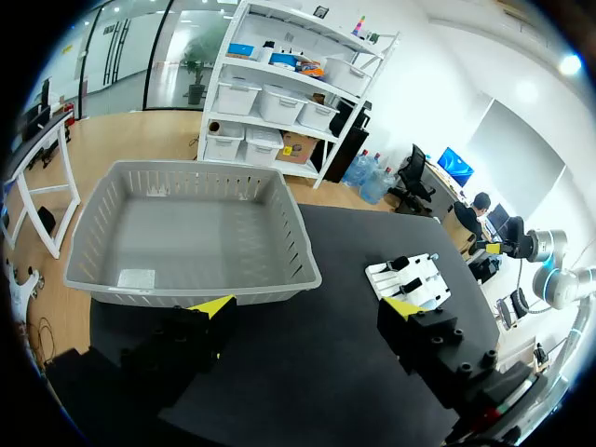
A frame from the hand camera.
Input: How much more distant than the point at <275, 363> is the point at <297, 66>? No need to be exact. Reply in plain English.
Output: About 85 cm further away.
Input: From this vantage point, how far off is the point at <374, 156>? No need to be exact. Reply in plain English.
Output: Maybe 224 cm.
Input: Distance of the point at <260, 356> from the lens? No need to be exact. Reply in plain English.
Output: That's 21 cm.
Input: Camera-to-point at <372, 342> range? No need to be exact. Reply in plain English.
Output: The point at <372, 342> sits about 28 cm away.
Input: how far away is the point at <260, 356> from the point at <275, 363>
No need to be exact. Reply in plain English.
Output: I get 2 cm.
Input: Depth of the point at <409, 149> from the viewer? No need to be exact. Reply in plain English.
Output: Around 239 cm.
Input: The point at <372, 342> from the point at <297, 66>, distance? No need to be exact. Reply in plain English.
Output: Around 158 cm, point to point.
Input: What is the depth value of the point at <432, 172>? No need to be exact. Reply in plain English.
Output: About 219 cm.
